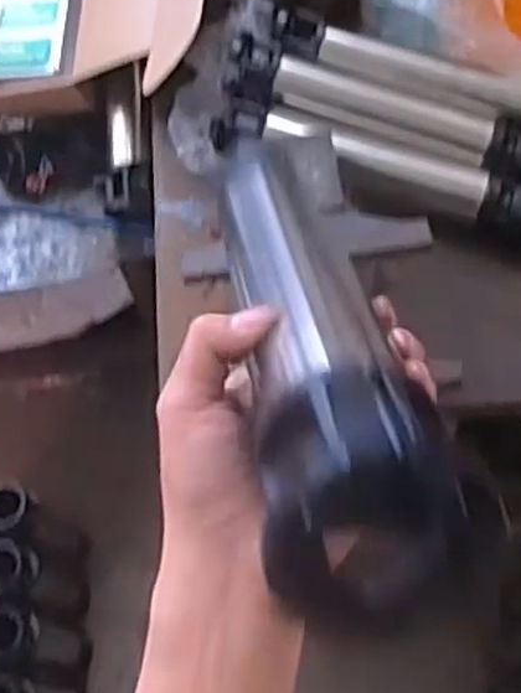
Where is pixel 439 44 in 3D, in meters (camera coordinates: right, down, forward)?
(0.195, -0.328, 0.886)

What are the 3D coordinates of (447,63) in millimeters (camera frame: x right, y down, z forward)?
(202, -306, 888)

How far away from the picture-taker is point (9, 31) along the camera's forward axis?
100.8 centimetres

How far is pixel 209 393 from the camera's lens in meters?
0.35

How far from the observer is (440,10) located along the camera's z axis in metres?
0.88

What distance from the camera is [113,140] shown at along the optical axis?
1002mm

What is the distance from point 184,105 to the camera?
0.91 metres

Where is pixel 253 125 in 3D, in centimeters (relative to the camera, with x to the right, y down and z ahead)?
(-0.7, -24.1, 90.0)

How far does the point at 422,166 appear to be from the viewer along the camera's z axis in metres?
0.86

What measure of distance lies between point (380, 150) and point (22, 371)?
941mm

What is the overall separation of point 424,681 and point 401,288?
2.482ft

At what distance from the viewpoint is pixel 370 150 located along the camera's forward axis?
87.4 centimetres

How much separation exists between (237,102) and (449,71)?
232 millimetres

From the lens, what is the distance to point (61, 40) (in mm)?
994

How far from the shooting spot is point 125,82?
1.00 m
